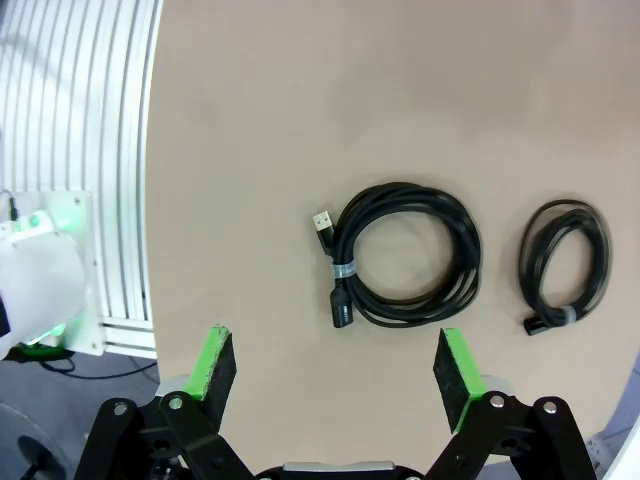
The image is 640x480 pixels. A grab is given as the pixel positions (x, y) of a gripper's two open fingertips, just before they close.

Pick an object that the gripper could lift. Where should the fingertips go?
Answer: [[318, 269], [368, 259]]

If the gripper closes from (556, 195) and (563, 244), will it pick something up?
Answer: Yes

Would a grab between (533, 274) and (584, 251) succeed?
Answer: No

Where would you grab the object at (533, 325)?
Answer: [[499, 281], [557, 258]]

